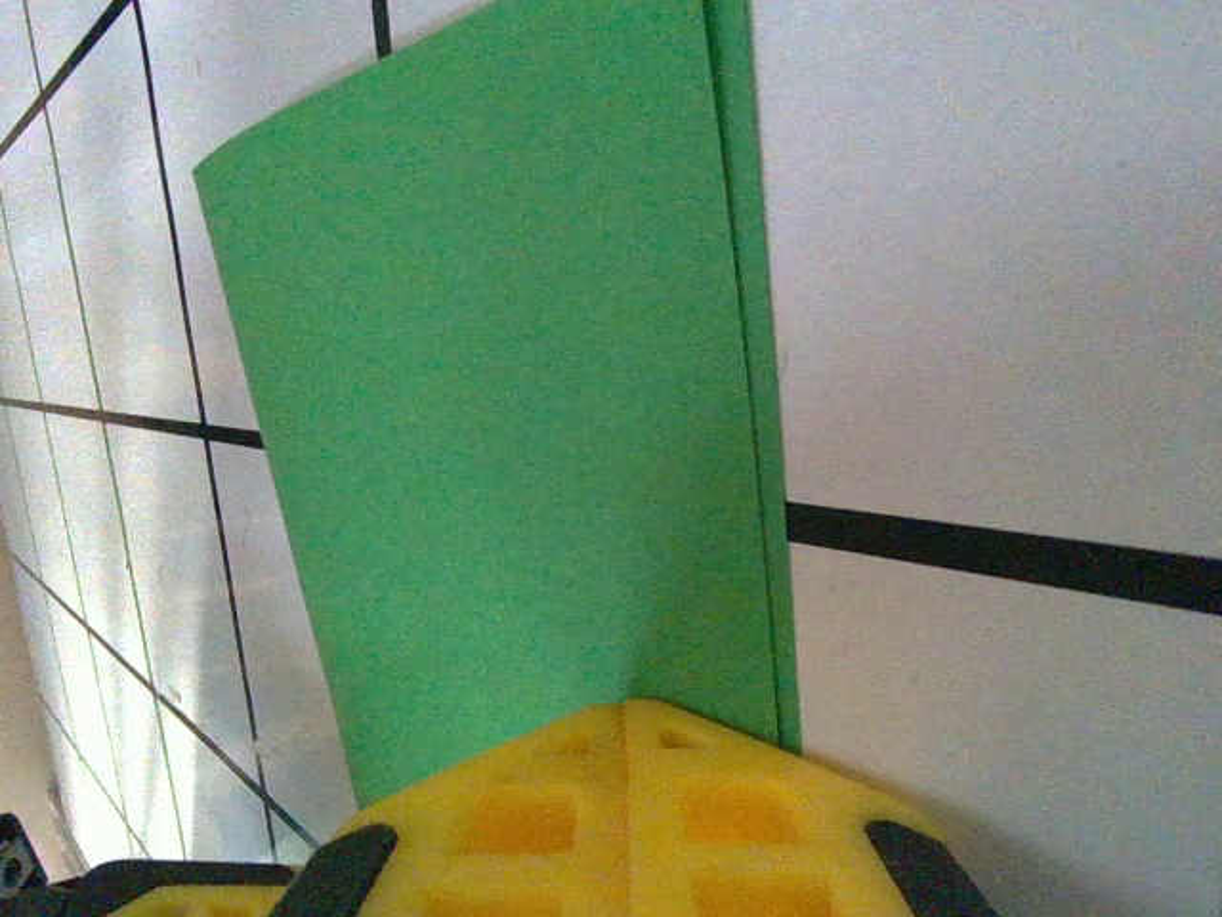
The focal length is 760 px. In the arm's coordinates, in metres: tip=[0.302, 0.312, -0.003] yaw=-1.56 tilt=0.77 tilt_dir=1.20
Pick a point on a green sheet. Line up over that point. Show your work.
Green sheet: pixel (489, 272)
Spot straight below the gripper: (627, 745)
Gap right in the image ≈ -0.011 m
Gap up in the image ≈ 0.057 m
Image right, in the arm's axes = (cos(yaw), sin(yaw)) = (cos(-1.56), sin(-1.56)) = (0.011, -1.000)
Image up, in the arm's axes = (-sin(yaw), cos(yaw)) = (1.000, 0.011)
Move = gap right × image right + gap up × image up = -0.011 × (0.011, -1.000) + 0.057 × (1.000, 0.011) = (0.057, 0.012) m
Goal = tip + move = (0.302, 0.312) + (0.057, 0.012) = (0.359, 0.324) m
Distance to move = √(0.057² + 0.012²) = 0.058 m
Lined up before the move (within 0.02 m)? 0.058 ≥ 0.02, so no
